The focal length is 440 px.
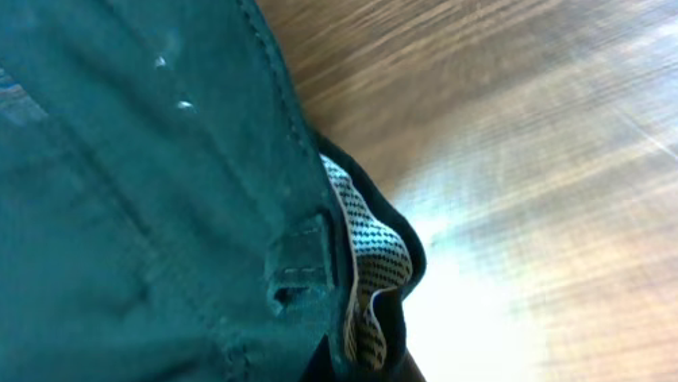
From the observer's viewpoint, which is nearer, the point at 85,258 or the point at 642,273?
the point at 642,273

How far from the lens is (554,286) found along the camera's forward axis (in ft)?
0.416

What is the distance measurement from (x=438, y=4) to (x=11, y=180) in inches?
5.90

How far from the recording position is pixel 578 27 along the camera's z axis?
92mm

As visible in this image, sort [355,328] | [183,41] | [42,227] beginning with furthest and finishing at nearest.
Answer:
[42,227], [183,41], [355,328]

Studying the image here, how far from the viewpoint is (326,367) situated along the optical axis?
2.79 inches

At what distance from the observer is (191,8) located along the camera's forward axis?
110 mm

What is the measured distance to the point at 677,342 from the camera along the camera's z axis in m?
0.125

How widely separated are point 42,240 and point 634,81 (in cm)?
19.1

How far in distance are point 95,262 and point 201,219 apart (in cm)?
5.2

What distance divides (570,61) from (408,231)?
0.204 ft

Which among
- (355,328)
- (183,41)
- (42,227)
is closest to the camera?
(355,328)

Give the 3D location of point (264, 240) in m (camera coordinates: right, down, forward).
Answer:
(-0.022, 0.015, 0.134)

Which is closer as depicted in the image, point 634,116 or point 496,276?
point 634,116

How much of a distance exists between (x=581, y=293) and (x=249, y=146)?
10.6 centimetres

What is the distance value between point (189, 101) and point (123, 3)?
0.094ft

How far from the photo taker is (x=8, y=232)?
0.165 m

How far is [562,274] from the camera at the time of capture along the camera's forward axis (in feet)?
0.407

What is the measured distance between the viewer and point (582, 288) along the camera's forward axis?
124 mm

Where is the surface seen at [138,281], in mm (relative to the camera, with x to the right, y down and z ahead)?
(-70, 32, 159)

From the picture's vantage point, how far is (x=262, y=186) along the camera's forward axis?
0.416 ft

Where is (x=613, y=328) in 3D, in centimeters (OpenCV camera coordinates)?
(8.4, 4.2, 12.9)

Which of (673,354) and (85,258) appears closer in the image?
(673,354)
